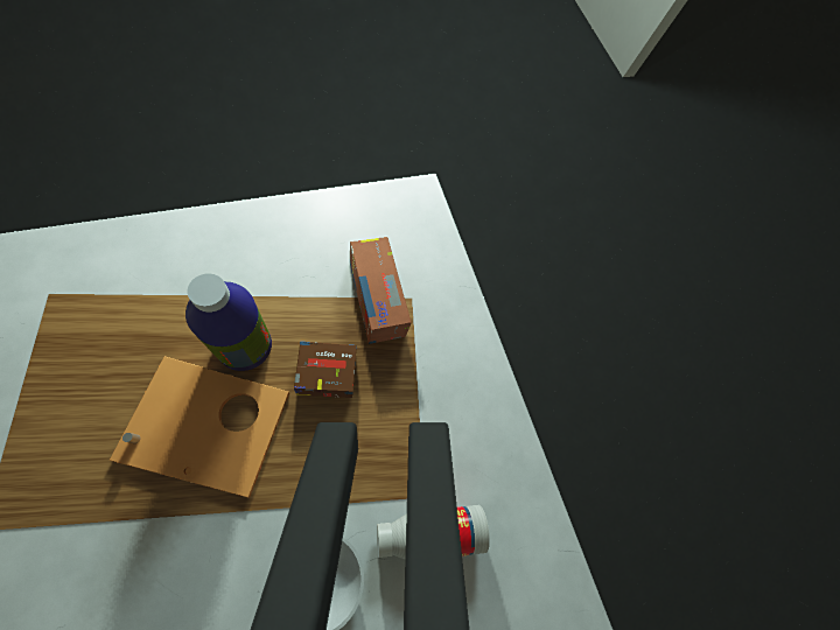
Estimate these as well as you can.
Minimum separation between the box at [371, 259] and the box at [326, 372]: 0.019 m
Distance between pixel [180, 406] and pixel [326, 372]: 0.155 m
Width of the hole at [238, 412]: 0.041 m
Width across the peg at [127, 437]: 0.009 m
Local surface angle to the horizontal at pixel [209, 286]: 0°
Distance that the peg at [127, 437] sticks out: 0.018 m
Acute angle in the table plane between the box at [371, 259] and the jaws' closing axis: 75°
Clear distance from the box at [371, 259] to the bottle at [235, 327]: 0.110 m
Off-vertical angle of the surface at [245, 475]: 90°
